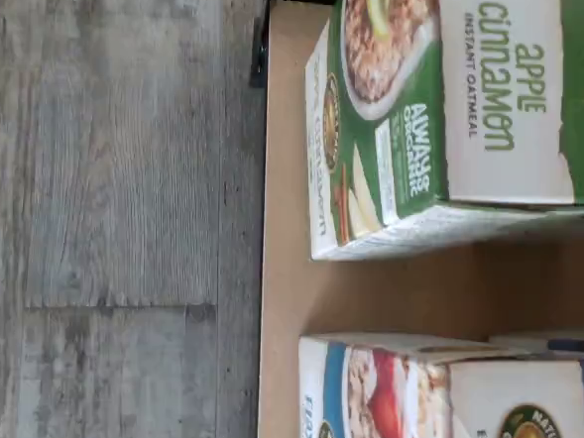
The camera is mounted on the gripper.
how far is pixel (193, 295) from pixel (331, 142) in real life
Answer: 0.193 m
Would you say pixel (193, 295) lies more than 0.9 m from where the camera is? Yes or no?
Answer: No
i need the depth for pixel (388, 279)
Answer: 0.377 m
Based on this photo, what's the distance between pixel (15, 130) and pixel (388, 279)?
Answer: 0.290 m
